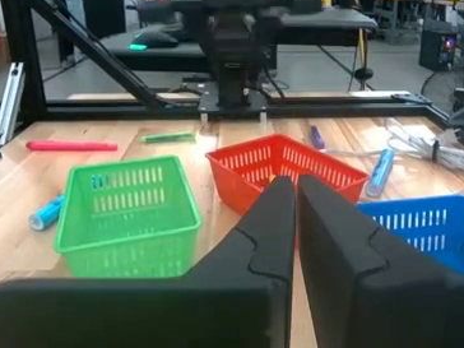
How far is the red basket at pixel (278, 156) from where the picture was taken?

52.2 centimeters.

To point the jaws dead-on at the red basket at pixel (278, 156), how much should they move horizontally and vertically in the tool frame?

Right 1.7 centimeters, down 16.8 centimeters.

